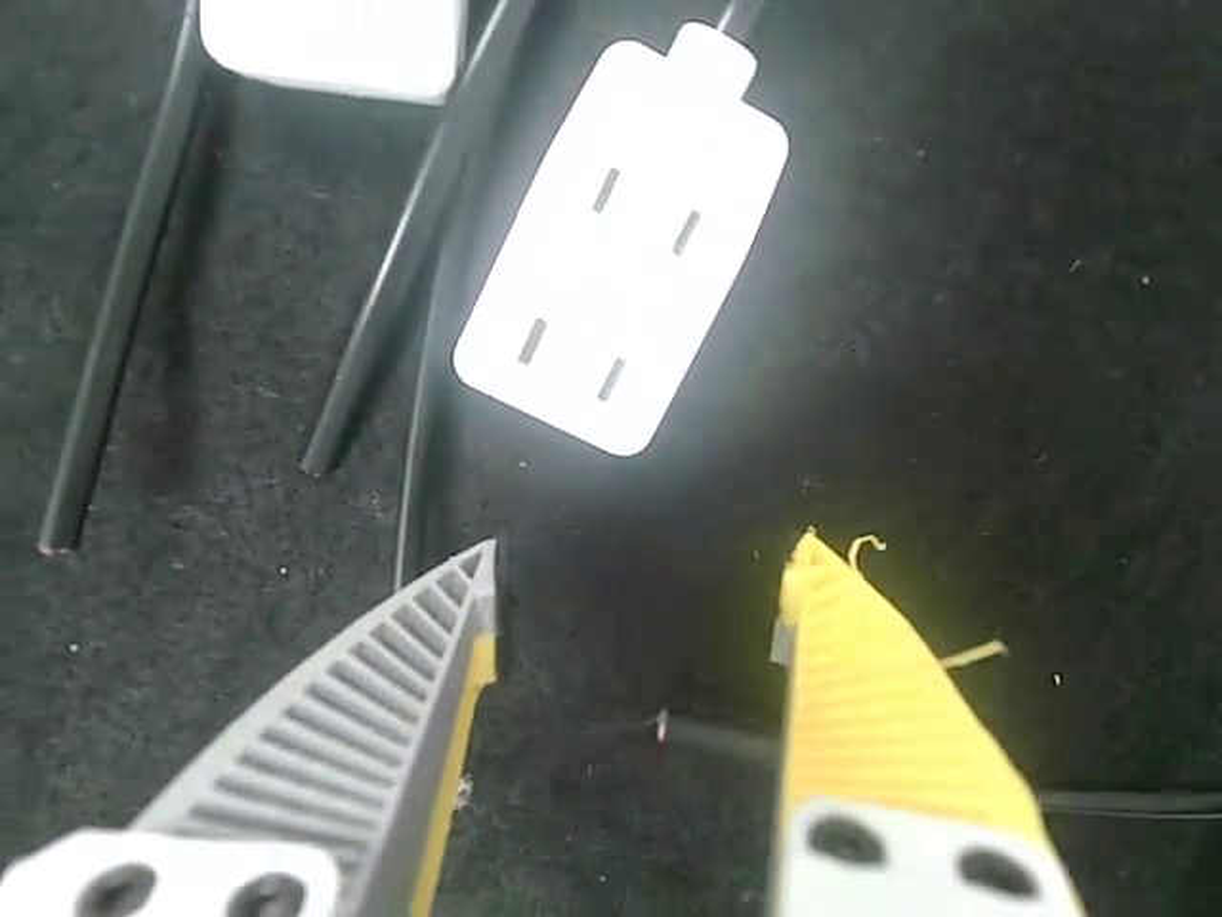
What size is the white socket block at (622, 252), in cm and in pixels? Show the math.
Actual size ~ 5.5 cm
Edges: (539, 419), (729, 38)
Size in the image = sqrt((729 - 539)**2 + (419 - 38)**2) = 426 px
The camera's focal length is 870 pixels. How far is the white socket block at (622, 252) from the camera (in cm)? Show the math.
Depth = focal length * actual size / size in the image = 870 * 5.5 / 426 = 11.2 cm
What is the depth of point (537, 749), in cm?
15.4
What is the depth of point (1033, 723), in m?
0.158
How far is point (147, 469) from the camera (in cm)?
14.0
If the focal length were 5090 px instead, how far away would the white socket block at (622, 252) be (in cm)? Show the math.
Depth = focal length * actual size / size in the image = 5090 * 5.5 / 426 = 65.7 cm
